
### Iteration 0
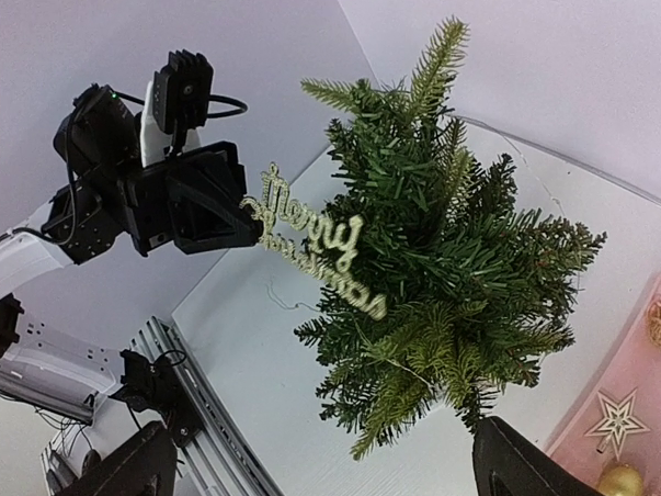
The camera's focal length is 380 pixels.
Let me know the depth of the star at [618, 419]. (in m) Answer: Around 0.332 m.
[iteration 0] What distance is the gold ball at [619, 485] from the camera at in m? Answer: 0.265 m from the camera.

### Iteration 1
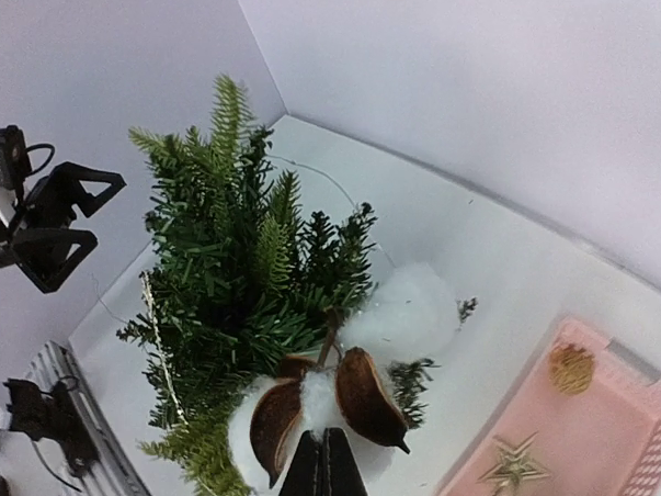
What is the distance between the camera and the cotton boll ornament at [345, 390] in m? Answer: About 0.107 m from the camera.
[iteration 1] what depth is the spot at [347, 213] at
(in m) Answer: Depth: 0.630 m.
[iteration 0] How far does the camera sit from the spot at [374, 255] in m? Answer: I'd say 0.233 m.
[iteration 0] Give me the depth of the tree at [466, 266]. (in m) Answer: 0.215 m or so.
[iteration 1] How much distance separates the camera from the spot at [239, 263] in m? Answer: I'd say 0.186 m.
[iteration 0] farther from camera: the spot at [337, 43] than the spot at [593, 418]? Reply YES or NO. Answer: YES.
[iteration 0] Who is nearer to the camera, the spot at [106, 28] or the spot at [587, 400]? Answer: The spot at [587, 400] sits closer.
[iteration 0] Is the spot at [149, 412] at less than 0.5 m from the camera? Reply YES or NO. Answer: NO.
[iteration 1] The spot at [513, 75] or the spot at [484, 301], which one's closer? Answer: That would be the spot at [513, 75].
